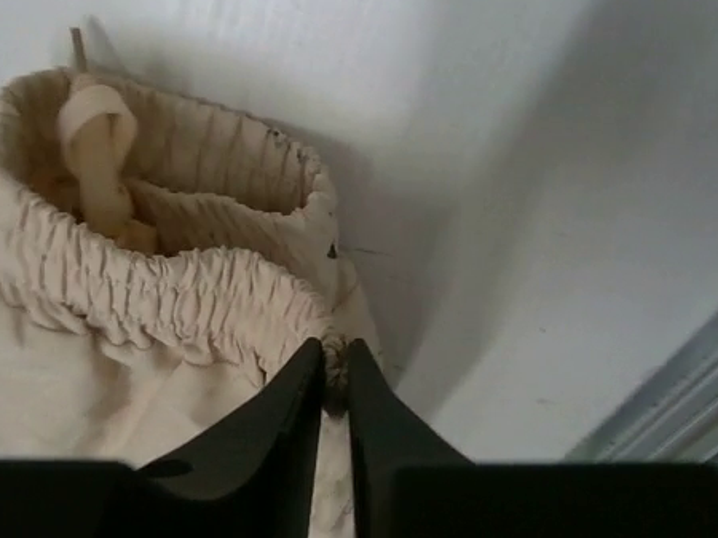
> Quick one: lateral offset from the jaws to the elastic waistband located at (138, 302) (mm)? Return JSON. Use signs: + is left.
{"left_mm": 56}
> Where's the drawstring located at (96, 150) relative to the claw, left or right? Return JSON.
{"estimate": "left"}
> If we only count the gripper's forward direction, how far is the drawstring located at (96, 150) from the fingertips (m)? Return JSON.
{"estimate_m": 0.057}
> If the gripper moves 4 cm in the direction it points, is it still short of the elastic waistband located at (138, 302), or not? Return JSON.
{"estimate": false}
